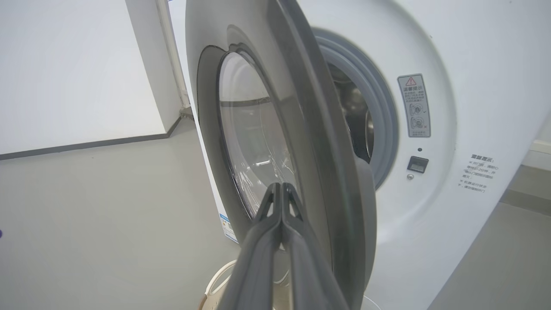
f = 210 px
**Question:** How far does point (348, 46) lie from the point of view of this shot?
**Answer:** 10.0 in.

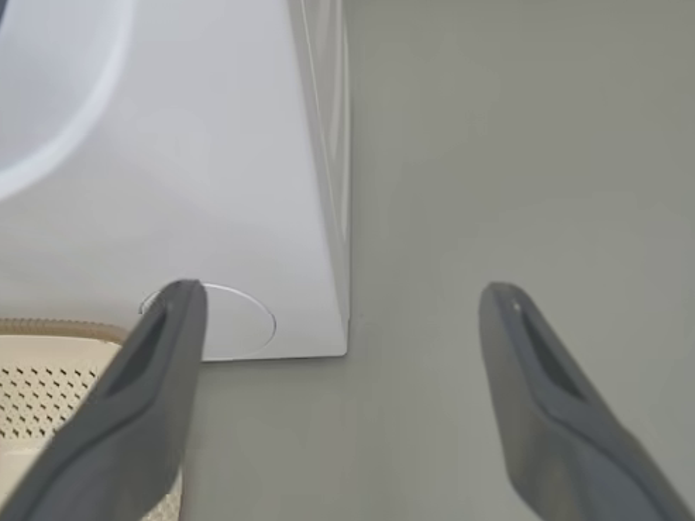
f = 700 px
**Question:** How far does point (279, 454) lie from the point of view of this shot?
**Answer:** 21.0 in.

